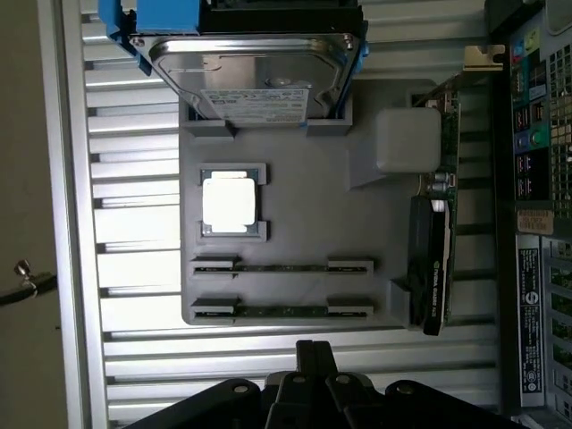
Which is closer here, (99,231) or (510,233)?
(510,233)

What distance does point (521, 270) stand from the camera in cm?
28.5

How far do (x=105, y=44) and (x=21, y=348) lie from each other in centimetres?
138.3

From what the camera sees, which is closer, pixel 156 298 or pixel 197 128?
pixel 197 128

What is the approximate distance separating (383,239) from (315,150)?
0.094 meters

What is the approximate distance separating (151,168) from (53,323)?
1244 mm

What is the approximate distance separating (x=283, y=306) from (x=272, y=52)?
20.7 centimetres

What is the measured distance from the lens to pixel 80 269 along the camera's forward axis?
321 millimetres

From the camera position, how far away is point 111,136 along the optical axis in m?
0.308

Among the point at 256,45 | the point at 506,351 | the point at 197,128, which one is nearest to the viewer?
the point at 256,45

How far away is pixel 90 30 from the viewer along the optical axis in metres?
0.306

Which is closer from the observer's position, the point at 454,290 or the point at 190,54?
the point at 190,54

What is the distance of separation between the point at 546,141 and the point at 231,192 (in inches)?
9.19

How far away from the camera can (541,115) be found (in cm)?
24.8

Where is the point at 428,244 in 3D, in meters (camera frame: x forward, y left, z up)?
(0.225, -0.092, -0.016)

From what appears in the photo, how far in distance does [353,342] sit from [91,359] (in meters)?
0.236

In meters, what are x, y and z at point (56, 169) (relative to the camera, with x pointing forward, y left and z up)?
(0.308, 0.202, 0.044)

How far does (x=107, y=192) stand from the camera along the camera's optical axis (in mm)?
310

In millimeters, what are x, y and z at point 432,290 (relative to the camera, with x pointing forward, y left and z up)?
(225, -94, -46)

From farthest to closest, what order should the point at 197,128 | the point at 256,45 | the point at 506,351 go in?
1. the point at 506,351
2. the point at 197,128
3. the point at 256,45

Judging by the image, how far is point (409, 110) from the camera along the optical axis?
156 mm

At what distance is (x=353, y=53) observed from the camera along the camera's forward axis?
0.162m

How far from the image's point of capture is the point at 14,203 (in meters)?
1.246
